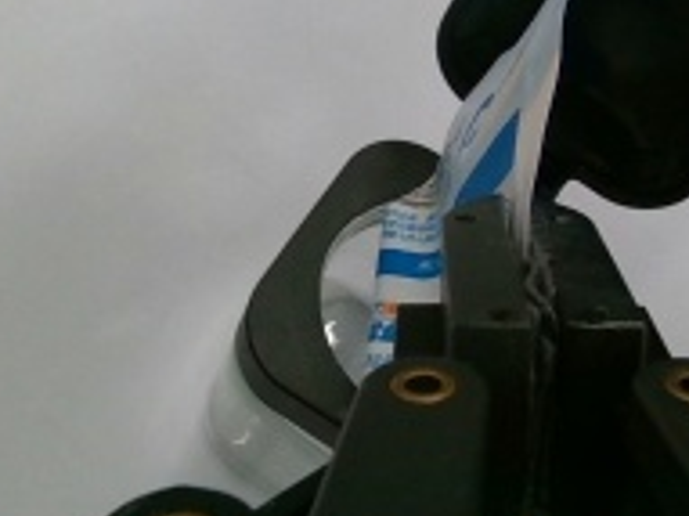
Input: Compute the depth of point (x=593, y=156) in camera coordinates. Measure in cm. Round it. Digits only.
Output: 18
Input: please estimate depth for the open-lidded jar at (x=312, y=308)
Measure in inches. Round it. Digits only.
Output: 7
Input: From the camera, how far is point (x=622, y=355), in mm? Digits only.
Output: 83
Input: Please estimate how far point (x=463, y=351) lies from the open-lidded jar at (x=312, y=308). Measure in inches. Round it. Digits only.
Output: 3
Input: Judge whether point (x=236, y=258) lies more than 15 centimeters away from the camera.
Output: yep
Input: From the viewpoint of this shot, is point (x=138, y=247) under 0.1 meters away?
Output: nope
